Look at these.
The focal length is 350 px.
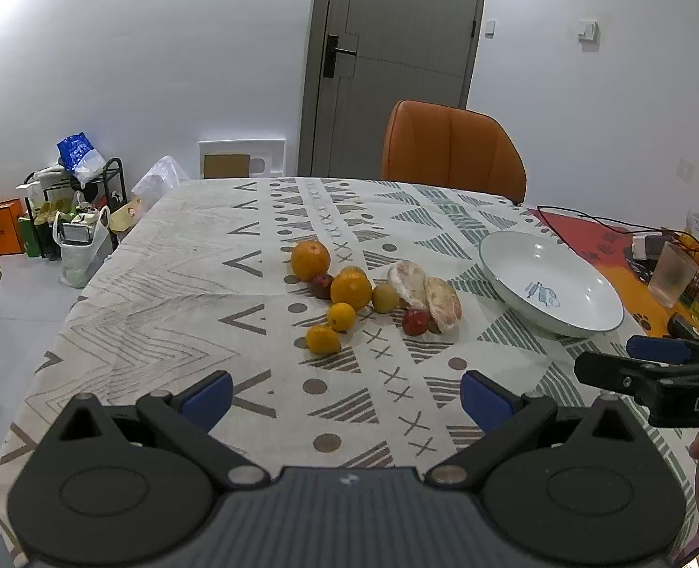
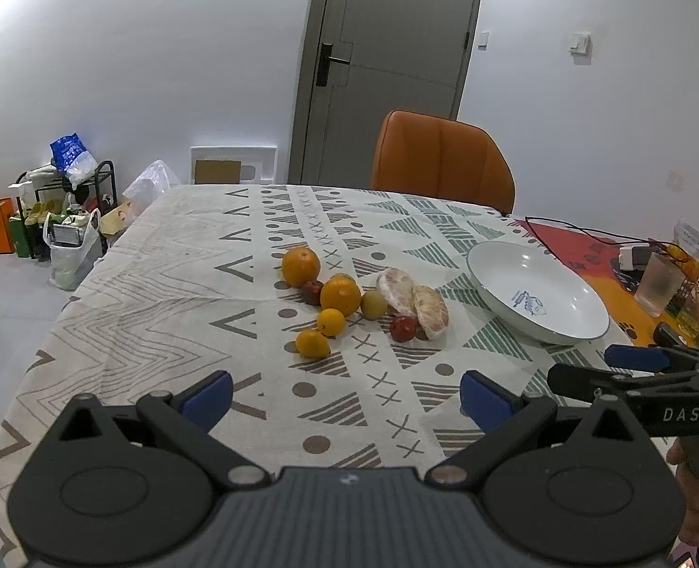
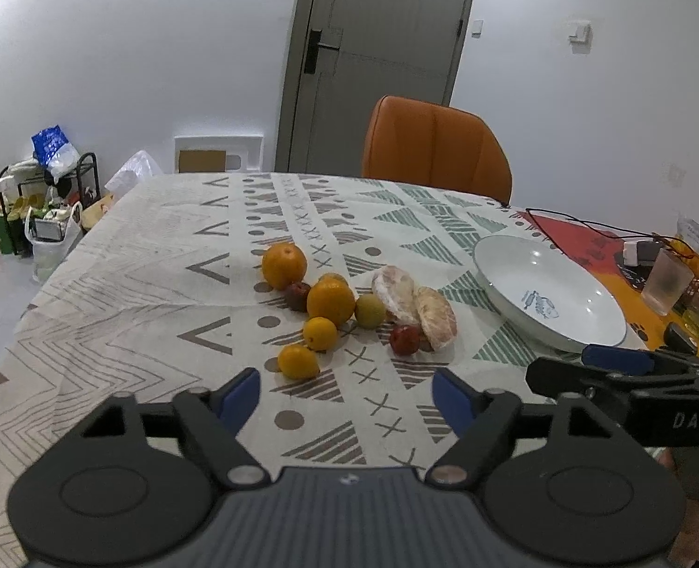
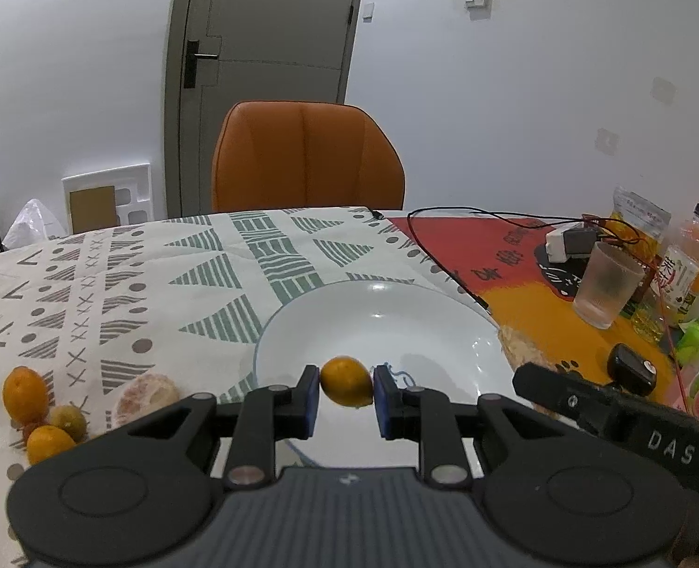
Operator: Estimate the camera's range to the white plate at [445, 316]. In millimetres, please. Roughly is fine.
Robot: 301 millimeters.
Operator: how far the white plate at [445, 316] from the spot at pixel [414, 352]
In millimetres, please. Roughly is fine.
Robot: 45 millimeters.
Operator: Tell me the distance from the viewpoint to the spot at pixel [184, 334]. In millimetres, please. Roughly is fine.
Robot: 266 millimeters.
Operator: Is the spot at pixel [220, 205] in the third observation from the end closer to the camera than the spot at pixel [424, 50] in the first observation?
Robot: Yes.
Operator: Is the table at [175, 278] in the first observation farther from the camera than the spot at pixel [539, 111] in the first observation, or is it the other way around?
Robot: The spot at pixel [539, 111] in the first observation.
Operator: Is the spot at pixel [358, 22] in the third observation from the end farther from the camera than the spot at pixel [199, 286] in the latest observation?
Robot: Yes.
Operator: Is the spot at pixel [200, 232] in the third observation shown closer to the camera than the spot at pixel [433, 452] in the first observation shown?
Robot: No.
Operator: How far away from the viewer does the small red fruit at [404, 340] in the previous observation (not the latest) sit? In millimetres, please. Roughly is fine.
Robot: 256 millimeters.
